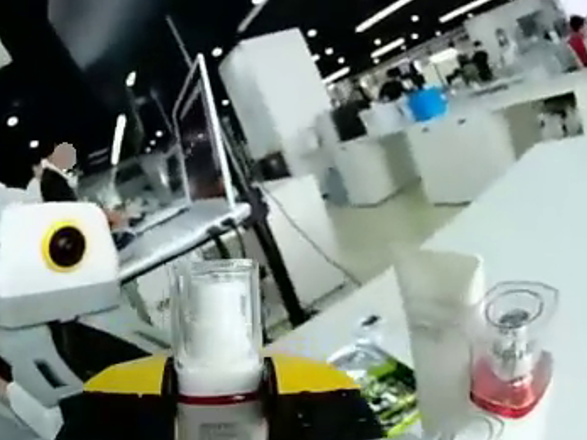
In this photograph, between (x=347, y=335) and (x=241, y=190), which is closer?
(x=347, y=335)

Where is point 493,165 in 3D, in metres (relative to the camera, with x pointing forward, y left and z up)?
(2.407, -1.547, 0.385)

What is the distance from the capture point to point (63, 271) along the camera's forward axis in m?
0.15

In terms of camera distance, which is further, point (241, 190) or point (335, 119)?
point (335, 119)

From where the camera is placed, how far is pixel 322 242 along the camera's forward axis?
227.3 cm

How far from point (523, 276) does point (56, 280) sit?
1.627 feet

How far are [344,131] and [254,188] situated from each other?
337.2cm

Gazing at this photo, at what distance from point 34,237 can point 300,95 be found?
458.2 centimetres

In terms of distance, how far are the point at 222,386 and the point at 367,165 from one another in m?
3.71

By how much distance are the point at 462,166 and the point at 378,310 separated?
2.54 meters

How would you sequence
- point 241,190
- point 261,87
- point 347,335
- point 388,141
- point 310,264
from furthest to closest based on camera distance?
point 261,87 → point 388,141 → point 310,264 → point 241,190 → point 347,335

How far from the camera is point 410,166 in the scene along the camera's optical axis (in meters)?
3.82

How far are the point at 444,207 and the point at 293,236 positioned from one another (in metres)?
1.57

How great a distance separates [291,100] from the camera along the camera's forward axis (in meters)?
4.38

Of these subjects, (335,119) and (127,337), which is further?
(335,119)

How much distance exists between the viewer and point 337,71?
4.99 m

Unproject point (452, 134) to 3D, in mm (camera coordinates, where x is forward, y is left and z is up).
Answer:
(2581, -1283, 642)

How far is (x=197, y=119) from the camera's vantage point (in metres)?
0.60

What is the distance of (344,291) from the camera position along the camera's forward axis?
2230mm

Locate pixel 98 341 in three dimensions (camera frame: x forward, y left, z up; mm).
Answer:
(157, 97, -65)

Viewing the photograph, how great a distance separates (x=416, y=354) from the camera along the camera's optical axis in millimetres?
189

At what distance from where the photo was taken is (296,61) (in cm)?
441.2

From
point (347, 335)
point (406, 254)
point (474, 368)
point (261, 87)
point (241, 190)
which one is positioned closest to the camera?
point (474, 368)
